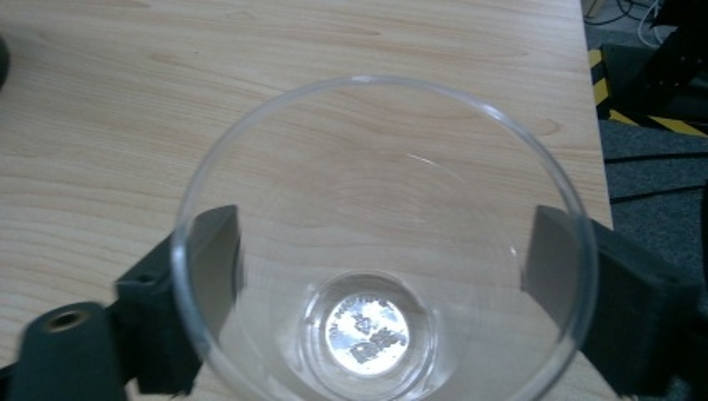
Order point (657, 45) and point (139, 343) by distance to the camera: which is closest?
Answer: point (139, 343)
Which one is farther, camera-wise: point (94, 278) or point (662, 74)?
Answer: point (662, 74)
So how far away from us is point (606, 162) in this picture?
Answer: 99.9 centimetres
